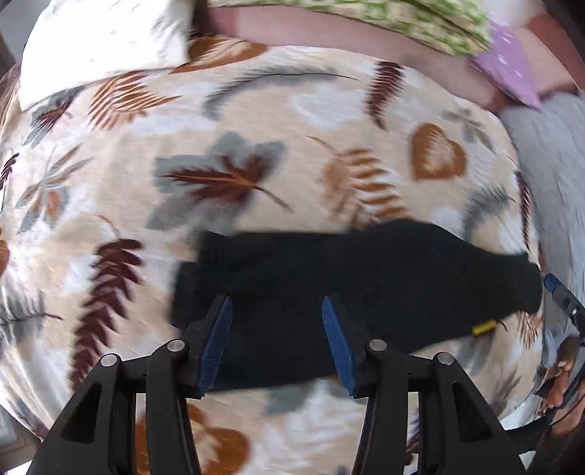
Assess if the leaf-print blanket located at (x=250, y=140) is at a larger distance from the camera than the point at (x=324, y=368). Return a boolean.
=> True
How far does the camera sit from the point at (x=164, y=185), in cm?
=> Roughly 22.4 centimetres
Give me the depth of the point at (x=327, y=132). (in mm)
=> Roughly 277 millimetres
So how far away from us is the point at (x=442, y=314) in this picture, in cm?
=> Roughly 22.6 centimetres
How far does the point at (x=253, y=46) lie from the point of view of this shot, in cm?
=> Roughly 32.1 centimetres
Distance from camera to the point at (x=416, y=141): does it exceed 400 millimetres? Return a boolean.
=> False
